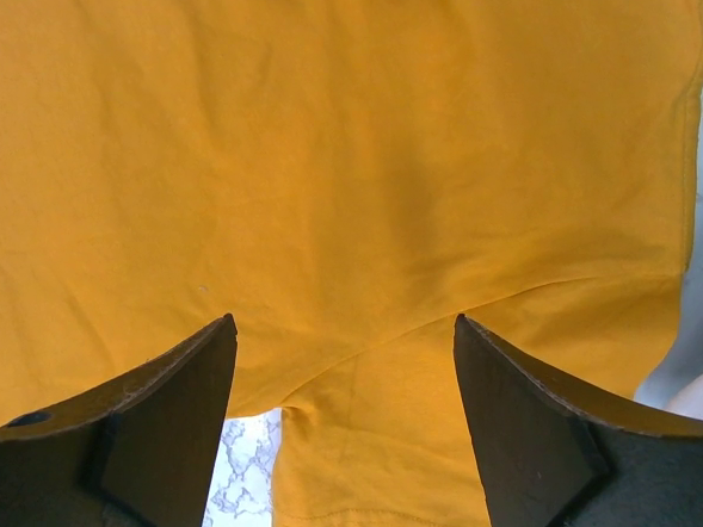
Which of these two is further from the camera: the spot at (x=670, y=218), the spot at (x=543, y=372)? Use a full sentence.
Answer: Of the spot at (x=670, y=218) and the spot at (x=543, y=372), the more distant from the viewpoint is the spot at (x=670, y=218).
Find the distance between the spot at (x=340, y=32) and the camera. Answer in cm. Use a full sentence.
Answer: The photo places the spot at (x=340, y=32) at a depth of 20.2 centimetres.
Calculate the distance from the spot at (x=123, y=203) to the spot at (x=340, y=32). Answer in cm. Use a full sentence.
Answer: The distance of the spot at (x=123, y=203) from the spot at (x=340, y=32) is about 12.5 centimetres.
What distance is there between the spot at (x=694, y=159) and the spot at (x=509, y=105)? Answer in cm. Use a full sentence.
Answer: Measured point to point, the spot at (x=694, y=159) and the spot at (x=509, y=105) are 8.7 centimetres apart.
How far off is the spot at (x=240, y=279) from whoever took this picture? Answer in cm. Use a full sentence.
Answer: In camera coordinates, the spot at (x=240, y=279) has a depth of 22.0 centimetres.
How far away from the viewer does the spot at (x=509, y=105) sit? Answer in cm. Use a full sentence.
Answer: The spot at (x=509, y=105) sits 20.3 centimetres from the camera.
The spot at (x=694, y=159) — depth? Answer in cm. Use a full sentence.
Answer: The range from the camera to the spot at (x=694, y=159) is 20.7 centimetres.
